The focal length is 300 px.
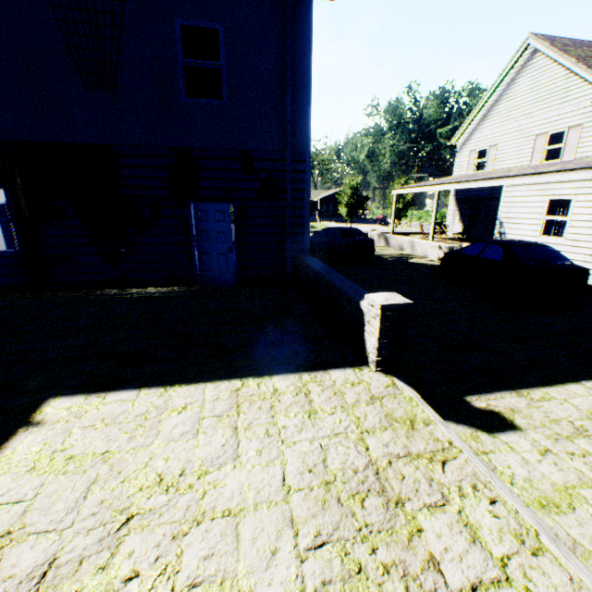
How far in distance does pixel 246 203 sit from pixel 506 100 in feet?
66.4

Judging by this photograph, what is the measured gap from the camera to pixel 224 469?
2.49 m

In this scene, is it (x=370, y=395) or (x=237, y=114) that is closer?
(x=370, y=395)

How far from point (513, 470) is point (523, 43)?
23553 millimetres

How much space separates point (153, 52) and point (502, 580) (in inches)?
381

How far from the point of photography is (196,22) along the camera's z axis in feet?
21.6

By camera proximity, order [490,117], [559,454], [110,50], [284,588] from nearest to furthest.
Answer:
1. [284,588]
2. [559,454]
3. [110,50]
4. [490,117]

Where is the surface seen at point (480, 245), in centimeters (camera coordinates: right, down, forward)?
(615, -168, 987)

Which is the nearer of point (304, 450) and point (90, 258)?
point (304, 450)

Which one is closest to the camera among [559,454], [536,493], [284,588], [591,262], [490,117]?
[284,588]

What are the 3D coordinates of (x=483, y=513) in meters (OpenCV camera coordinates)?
(1.35, 1.58, 2.14)

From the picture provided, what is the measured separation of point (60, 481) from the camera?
237cm

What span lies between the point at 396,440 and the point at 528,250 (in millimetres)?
8462

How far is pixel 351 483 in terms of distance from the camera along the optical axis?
237 centimetres

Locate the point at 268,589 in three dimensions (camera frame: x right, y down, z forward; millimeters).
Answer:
(-158, 1697, 1710)

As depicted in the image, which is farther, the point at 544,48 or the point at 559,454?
the point at 544,48

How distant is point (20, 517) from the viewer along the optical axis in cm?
210

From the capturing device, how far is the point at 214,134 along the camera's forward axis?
23.9 feet

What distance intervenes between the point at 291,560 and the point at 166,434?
162 cm

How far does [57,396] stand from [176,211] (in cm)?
534

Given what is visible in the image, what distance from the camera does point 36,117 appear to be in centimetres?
652

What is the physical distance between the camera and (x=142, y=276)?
788 cm

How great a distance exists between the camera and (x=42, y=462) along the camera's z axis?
8.34 feet
